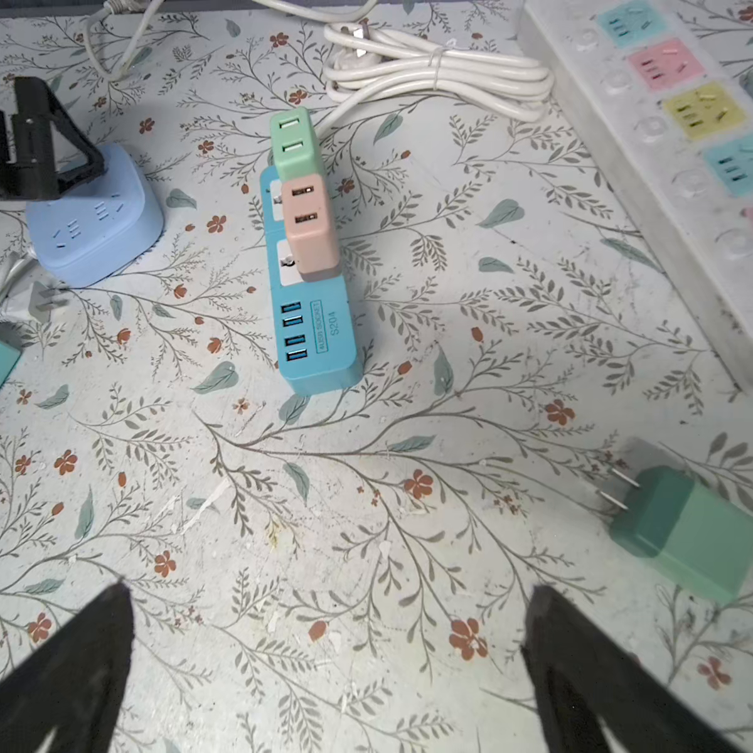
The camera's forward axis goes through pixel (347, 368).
where's the blue power strip relative to the fingertips? xyz in inches, axes x right, y down, z forward
(-0.3, -2.6, 6.4)
